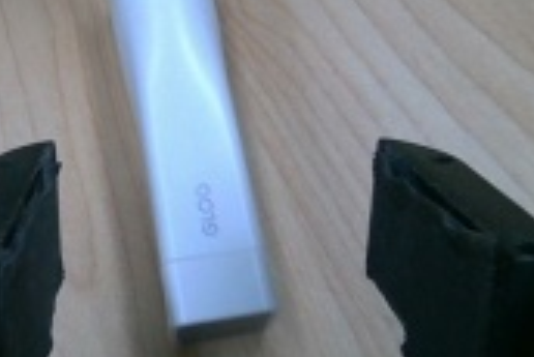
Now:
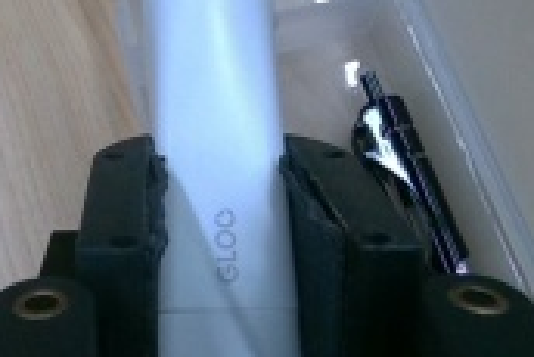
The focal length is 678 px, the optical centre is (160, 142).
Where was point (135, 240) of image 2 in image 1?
on the gripper
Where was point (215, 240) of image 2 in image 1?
moved
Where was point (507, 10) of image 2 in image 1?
out of view
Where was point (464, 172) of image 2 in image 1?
out of view
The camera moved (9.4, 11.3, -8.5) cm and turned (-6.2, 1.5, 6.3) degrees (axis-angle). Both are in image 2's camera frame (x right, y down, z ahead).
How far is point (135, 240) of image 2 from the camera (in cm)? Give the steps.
In image 1: it moves with the camera, so can't triangulate
Estimated depth ≈ 7.3 cm
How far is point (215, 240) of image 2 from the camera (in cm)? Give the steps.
In image 1: it moved, so can't triangulate
Estimated depth ≈ 8.6 cm
